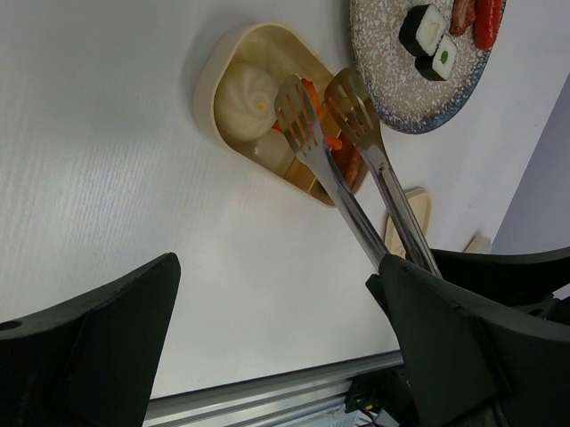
**Question:** Is the box at (206,89) less than 0.4 m away from the gripper tips or not? Yes or no?
**Answer:** yes

**Question:** right shift needed to reach the speckled round plate at (392,80)? Yes or no?
**Answer:** yes

**Question:** After a 0.12 m push forward along its pointing axis, is the end effector still shy of the speckled round plate at (392,80)? Yes or no?
**Answer:** yes

